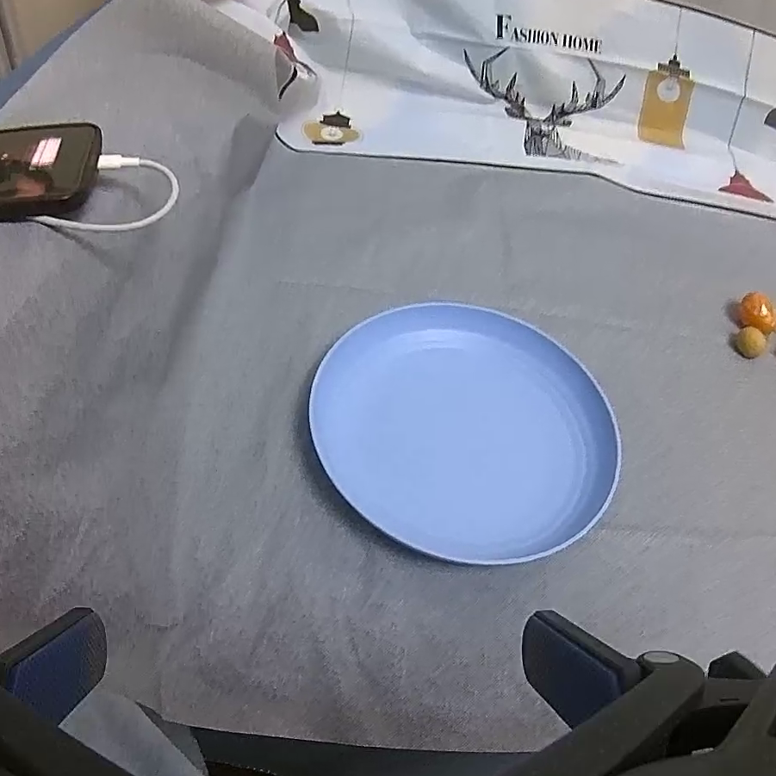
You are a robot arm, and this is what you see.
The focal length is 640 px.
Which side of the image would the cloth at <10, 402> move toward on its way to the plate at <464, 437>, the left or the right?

Right.

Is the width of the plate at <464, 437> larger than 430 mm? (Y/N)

N.

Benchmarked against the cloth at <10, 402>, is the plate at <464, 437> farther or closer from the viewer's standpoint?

Farther.

